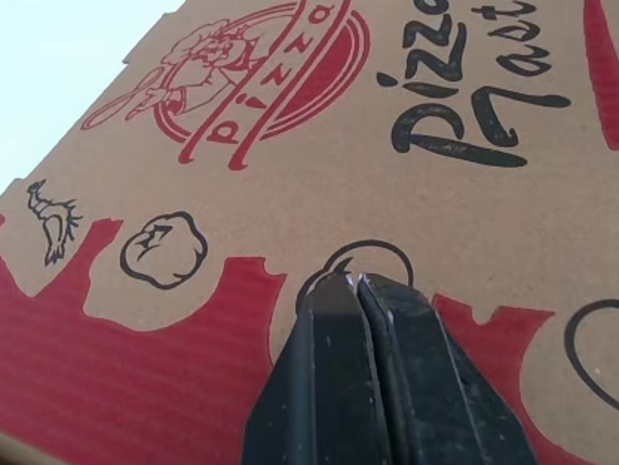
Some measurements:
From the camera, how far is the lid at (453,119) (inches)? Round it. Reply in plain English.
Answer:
The lid at (453,119) is at a depth of 5 in.
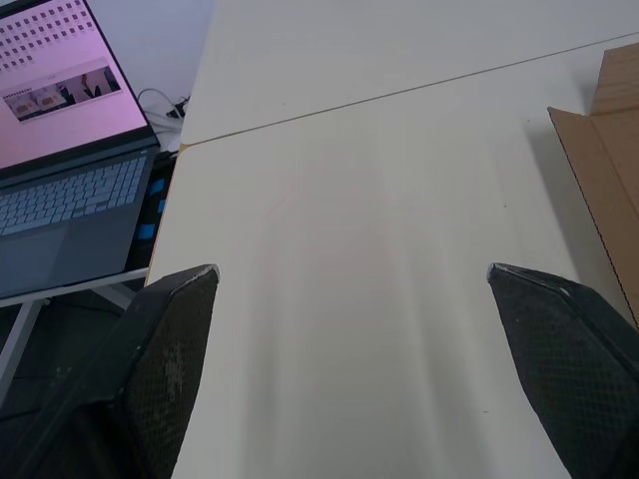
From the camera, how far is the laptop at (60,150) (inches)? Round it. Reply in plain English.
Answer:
The laptop at (60,150) is at a depth of 26 in.
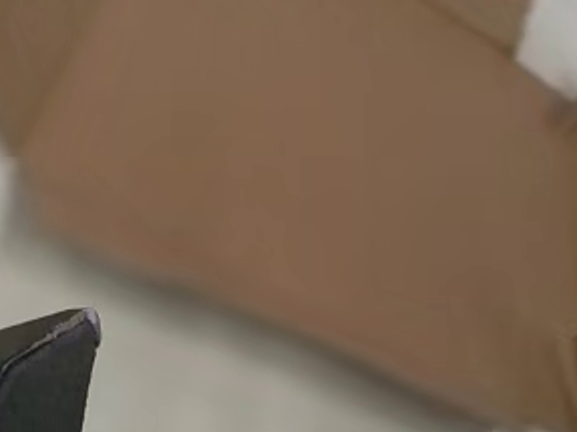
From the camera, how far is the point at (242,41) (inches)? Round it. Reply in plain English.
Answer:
The point at (242,41) is at a depth of 11 in.
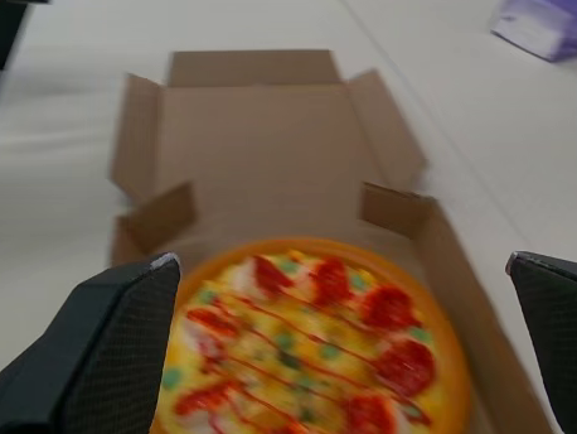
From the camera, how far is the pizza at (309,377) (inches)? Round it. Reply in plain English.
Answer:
The pizza at (309,377) is at a depth of 9 in.
